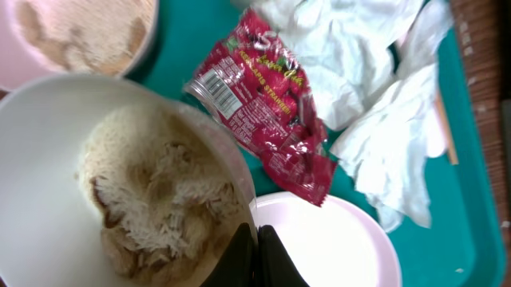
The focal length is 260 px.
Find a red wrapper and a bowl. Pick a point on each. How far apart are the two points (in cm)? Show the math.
Red wrapper: at (249, 84), depth ≈ 17.7 cm
Bowl: at (21, 68), depth ≈ 17.0 cm
Difference in the image plane ≈ 15.1 cm
Depth difference = 17.7 - 17.0 = 0.7 cm
Distance = √(difference in the image plane² + depth difference²) = √(15.1² + 0.7²) = 15.1 cm
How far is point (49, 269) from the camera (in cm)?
11.3
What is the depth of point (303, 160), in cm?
18.4
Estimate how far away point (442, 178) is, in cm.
22.7
